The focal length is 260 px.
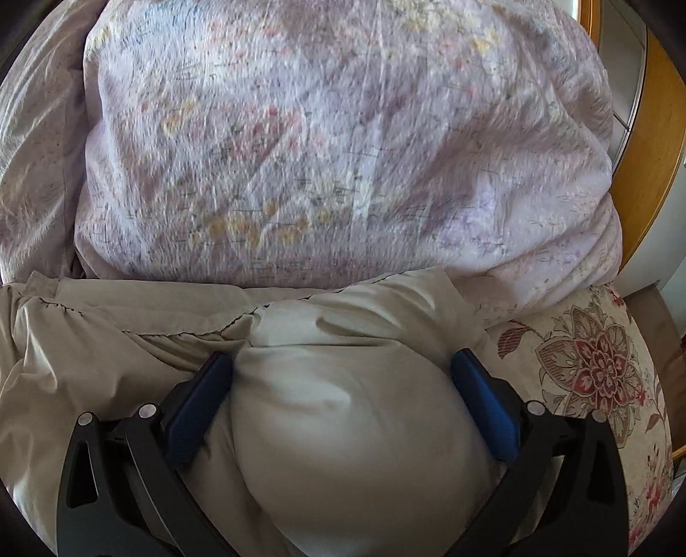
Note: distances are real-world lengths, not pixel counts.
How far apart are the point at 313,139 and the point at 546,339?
0.221 metres

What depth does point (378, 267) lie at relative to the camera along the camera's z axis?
5.61 inches

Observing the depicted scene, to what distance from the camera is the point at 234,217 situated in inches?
4.85

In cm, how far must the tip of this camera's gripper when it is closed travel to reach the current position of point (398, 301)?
4.2

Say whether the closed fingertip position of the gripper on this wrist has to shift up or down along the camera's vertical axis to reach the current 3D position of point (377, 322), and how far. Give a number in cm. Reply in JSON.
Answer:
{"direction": "up", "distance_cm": 1.9}

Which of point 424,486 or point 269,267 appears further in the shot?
point 269,267

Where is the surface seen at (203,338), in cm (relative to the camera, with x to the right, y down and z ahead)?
(-6.4, 2.8, 10.8)

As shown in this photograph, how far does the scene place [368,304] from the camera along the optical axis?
105 millimetres

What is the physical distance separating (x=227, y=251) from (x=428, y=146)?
0.112m

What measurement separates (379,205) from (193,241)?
0.099 m

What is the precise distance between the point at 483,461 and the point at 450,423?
0.83 inches

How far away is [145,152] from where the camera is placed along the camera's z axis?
99mm

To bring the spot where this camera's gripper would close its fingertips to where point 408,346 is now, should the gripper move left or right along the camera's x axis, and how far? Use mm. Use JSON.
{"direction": "right", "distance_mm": 26}

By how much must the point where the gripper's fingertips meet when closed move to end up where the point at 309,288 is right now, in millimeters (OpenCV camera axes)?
(-19, -31, 16)

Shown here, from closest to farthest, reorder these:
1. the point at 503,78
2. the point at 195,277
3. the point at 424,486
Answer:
the point at 424,486 < the point at 503,78 < the point at 195,277

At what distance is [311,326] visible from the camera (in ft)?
0.332

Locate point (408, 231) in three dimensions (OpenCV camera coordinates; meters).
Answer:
(0.035, -0.025, 0.134)

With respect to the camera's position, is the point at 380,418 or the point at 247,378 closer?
the point at 380,418

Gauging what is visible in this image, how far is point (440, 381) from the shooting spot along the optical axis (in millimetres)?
96

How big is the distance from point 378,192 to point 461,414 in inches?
4.08

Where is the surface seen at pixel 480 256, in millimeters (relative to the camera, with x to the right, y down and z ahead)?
(80, -13, 138)

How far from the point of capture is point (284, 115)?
9.7 centimetres

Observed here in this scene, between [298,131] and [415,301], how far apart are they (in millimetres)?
89

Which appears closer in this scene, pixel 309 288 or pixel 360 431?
pixel 360 431

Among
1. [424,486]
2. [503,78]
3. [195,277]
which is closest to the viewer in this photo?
[424,486]

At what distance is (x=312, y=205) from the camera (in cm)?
12.4

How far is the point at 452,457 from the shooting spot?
0.070 metres
